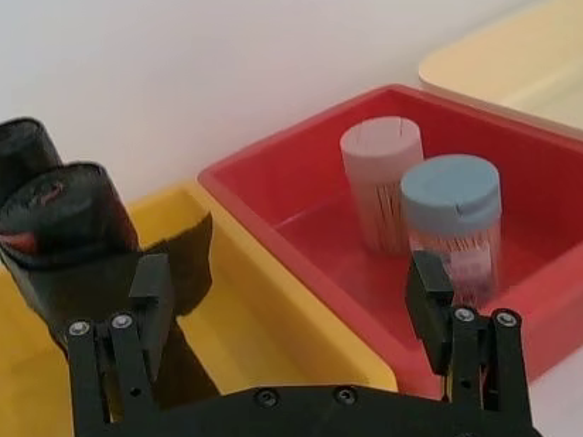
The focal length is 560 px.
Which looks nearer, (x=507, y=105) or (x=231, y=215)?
(x=231, y=215)

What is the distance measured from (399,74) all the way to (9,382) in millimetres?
425

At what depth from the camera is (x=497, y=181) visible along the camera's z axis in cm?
27.6

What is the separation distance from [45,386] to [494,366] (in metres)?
0.301

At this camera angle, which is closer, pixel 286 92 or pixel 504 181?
pixel 504 181

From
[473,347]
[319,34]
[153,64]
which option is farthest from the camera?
[319,34]

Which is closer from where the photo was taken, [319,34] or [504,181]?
[504,181]

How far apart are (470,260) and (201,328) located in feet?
0.578

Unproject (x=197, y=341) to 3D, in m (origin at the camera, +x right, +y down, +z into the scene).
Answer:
(-0.060, 0.079, 0.355)

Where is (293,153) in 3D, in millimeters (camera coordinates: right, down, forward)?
(2, -49, 422)

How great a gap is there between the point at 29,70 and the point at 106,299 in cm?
27.3

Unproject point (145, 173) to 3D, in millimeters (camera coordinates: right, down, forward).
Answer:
(-121, -37, 460)

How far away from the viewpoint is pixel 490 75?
49.3cm

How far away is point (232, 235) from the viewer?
323mm

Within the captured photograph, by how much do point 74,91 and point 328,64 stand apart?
22.1cm

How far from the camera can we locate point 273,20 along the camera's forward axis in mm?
465

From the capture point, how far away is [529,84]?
51.8cm

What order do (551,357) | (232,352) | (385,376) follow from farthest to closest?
1. (232,352)
2. (551,357)
3. (385,376)

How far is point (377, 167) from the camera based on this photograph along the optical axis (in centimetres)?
33.8

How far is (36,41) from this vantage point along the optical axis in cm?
38.7

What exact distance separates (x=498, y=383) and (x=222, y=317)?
0.252 metres

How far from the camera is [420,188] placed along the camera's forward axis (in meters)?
0.288

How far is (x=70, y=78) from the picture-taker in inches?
16.00
